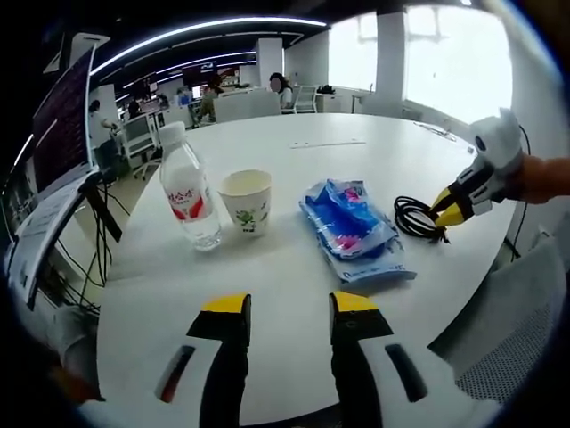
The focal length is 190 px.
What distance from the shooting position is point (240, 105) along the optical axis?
40.67 inches

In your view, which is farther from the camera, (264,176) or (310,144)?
(310,144)

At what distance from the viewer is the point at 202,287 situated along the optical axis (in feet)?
0.676

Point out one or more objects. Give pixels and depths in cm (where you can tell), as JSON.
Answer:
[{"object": "clear water bottle", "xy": [188, 196]}, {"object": "coiled black cable", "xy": [415, 218]}, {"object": "printed paper cup", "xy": [248, 201], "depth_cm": 22.6}, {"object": "round white table", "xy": [293, 148], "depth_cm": 56.0}]

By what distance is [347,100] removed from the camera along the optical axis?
10.253ft

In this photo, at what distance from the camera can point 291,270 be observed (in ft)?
0.753

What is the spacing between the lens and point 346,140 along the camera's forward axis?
632mm

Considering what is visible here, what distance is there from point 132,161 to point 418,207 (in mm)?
3851

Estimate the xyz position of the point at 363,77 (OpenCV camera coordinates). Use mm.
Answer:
(1456, -2686, 2813)

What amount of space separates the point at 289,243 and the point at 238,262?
77 millimetres

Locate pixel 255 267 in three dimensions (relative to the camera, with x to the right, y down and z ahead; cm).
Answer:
(-4.6, 7.0, 23.4)

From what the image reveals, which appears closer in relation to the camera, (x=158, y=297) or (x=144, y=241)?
(x=158, y=297)

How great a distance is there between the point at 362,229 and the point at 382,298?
0.094m

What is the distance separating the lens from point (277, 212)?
318 mm

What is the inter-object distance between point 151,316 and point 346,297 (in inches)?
9.14

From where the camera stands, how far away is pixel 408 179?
0.415m

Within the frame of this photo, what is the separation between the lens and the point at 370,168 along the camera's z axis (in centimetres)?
45.7
